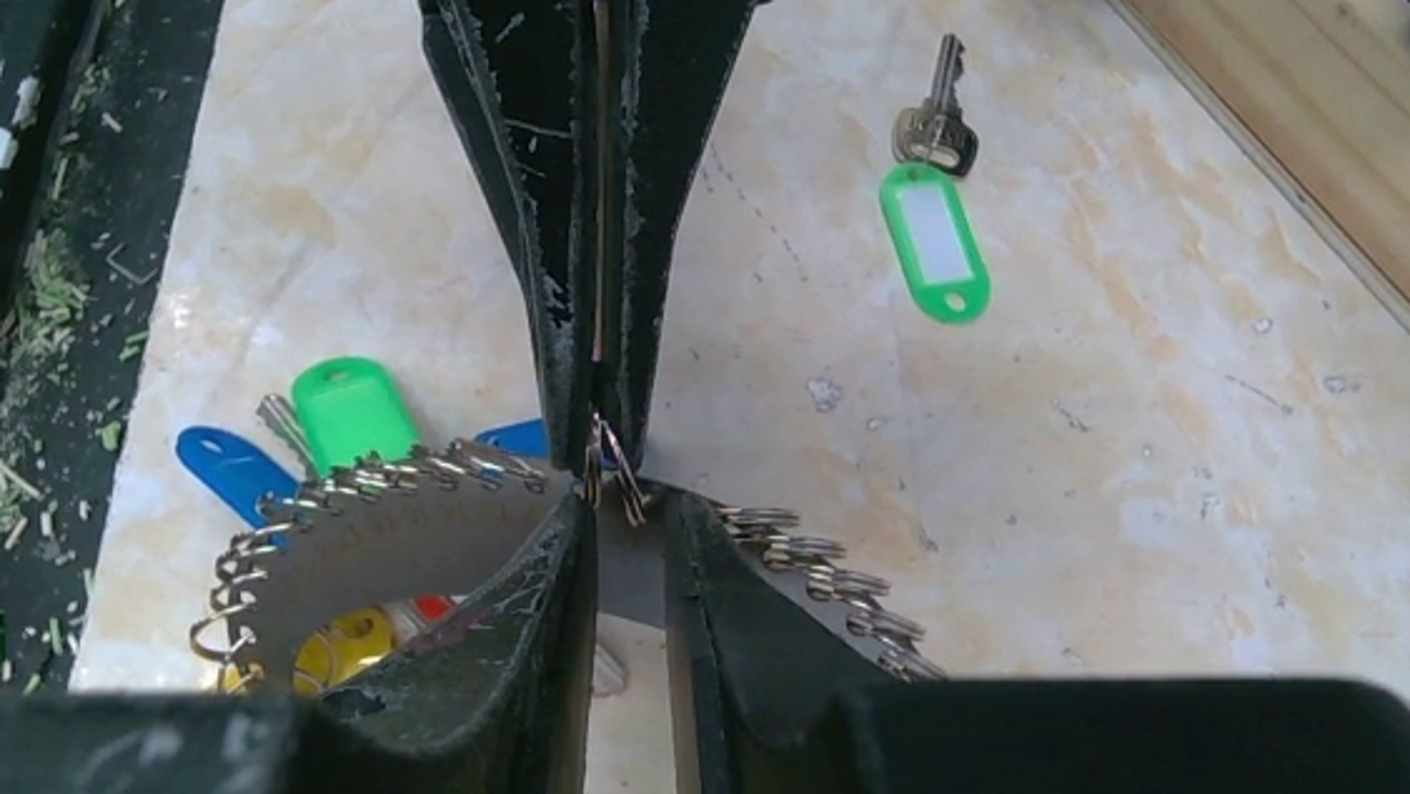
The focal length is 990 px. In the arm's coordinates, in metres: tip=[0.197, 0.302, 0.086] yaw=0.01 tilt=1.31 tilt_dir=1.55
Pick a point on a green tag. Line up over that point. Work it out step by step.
Green tag: at (947, 279)
Going straight down, the gripper lands at: (626, 543)
Offset right in the image ≈ 0.091 m
Offset up in the image ≈ 0.092 m
Image right, in the arm's axes = (cos(yaw), sin(yaw)) = (cos(0.01), sin(0.01)) = (1.000, 0.010)
Image up, in the arm's axes = (-sin(yaw), cos(yaw)) = (-0.010, 1.000)
Move = offset right · image right + offset up · image up = 0.091 · (1.000, 0.010) + 0.092 · (-0.010, 1.000) = (0.090, 0.093) m
Target = tip + move = (0.197, 0.302) + (0.090, 0.093) = (0.287, 0.395) m
Distance to move = √(0.090² + 0.093²) = 0.129 m
Lined up before the move (within 0.02 m)? 0.129 ≥ 0.02, so no
